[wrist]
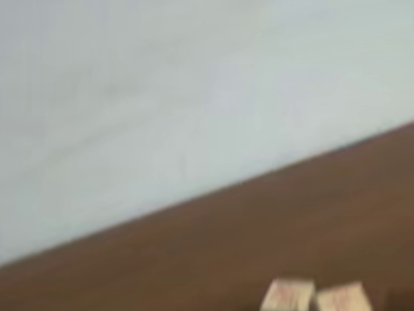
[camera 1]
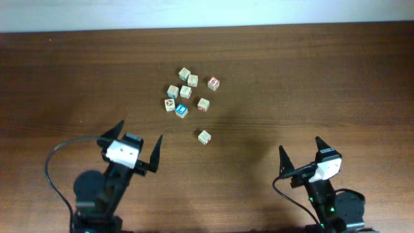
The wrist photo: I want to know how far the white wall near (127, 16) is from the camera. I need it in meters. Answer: 0.573
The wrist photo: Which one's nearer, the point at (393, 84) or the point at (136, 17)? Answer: point at (136, 17)
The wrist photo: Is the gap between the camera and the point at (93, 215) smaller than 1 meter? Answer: yep
